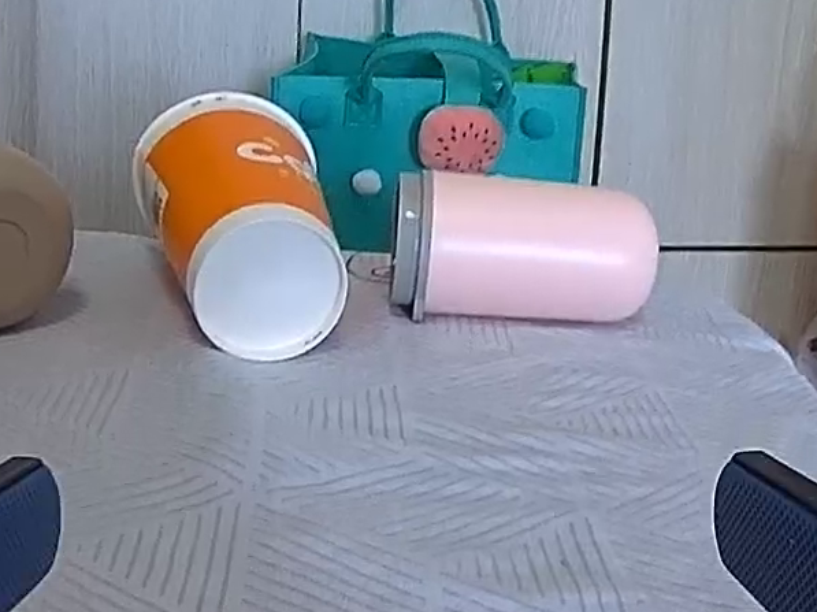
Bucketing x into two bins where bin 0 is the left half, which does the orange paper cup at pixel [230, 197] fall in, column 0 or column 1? column 0
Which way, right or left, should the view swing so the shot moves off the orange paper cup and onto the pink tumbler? right
